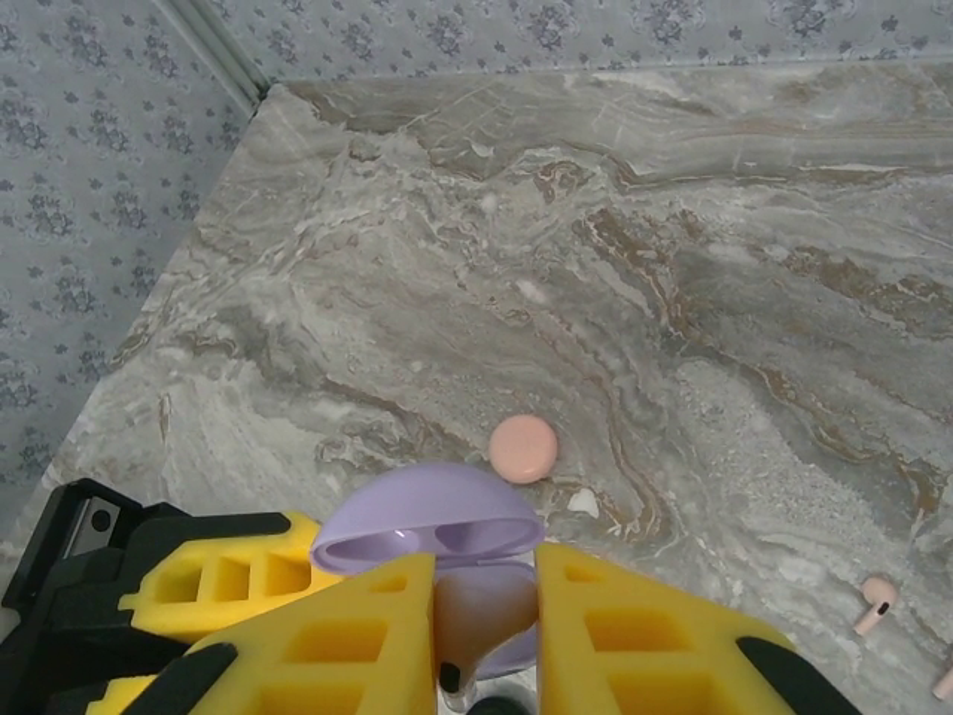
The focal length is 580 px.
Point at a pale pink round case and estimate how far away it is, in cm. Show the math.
Pixel: (523, 447)
Opposite edges: (523, 414), (523, 483)
Span in pixels = 483 − 414 = 69 px
Physical span ≈ 4.8 cm
Depth = focal length × physical span ÷ span in pixels = 580 × 4.8 ÷ 69 = 40.3 cm
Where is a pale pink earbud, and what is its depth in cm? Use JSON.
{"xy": [876, 601], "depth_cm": 32.0}
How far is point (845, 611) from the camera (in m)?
0.325
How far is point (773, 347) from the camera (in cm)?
40.2
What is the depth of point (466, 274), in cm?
51.5
